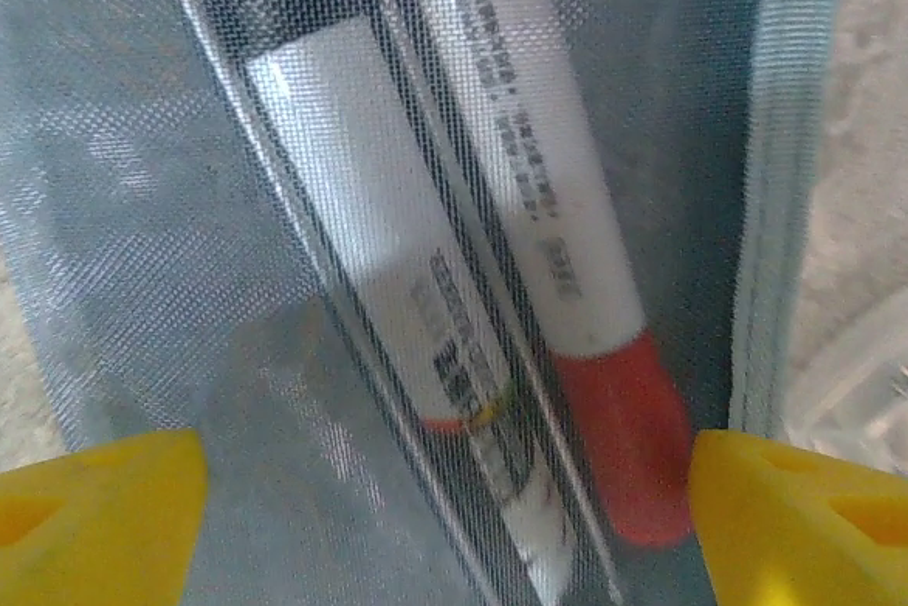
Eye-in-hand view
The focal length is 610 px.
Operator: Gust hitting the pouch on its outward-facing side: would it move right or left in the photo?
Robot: right
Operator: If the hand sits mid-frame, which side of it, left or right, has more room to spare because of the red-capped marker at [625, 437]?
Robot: left
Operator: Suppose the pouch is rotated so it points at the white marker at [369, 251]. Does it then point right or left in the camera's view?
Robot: right
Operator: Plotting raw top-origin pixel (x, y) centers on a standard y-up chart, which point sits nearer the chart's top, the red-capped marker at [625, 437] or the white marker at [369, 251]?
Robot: the red-capped marker
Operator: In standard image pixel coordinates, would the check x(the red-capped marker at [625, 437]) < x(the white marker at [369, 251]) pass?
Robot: no
